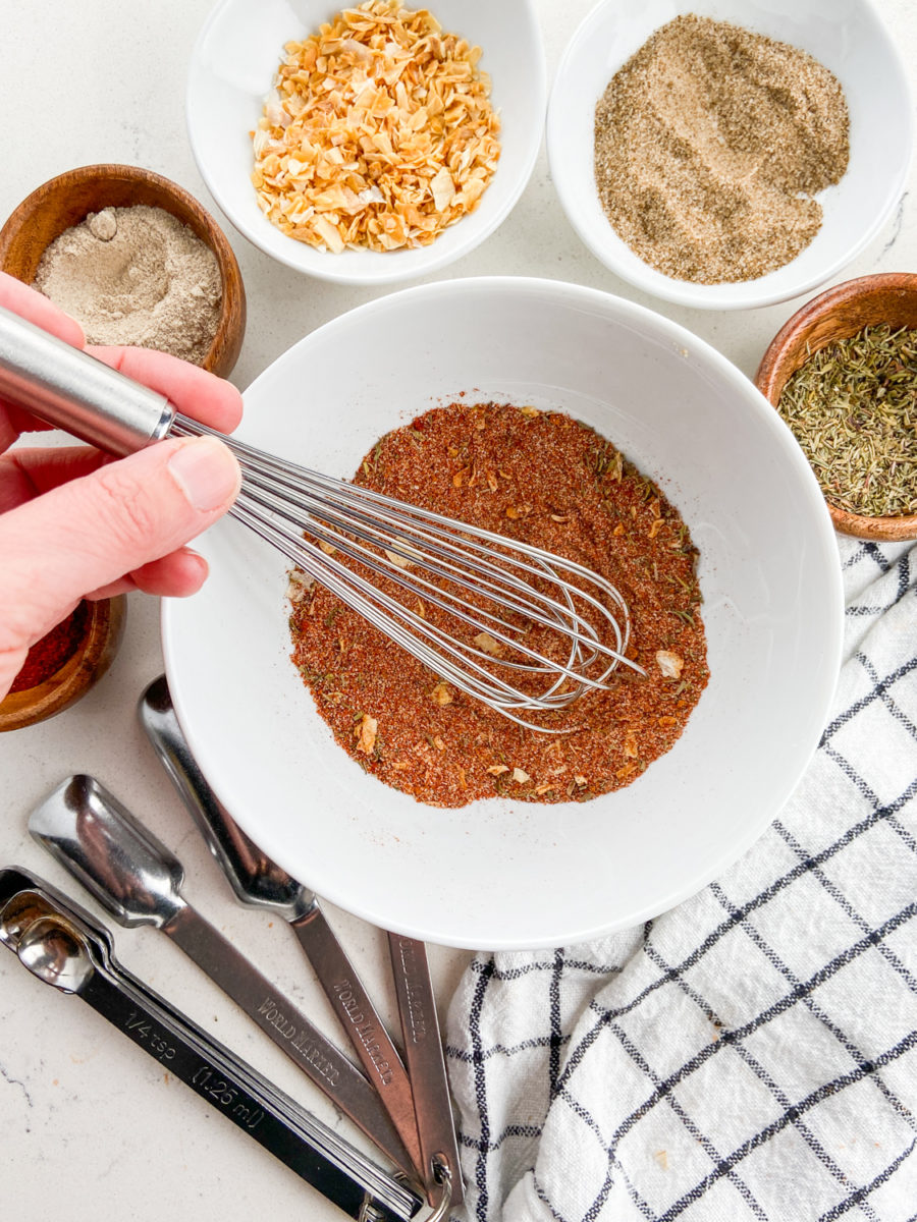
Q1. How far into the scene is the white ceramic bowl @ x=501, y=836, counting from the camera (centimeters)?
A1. Approx. 29.3 cm

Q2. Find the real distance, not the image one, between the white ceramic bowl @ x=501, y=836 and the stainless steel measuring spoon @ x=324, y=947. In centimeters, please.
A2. Approx. 5.4 cm

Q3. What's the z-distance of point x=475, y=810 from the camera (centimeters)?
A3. Approx. 29.4 cm

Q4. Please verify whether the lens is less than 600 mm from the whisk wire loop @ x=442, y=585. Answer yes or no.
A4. Yes

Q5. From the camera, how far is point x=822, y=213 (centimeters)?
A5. Approx. 30.0 cm

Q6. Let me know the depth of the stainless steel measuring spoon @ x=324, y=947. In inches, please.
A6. Approx. 12.2 in

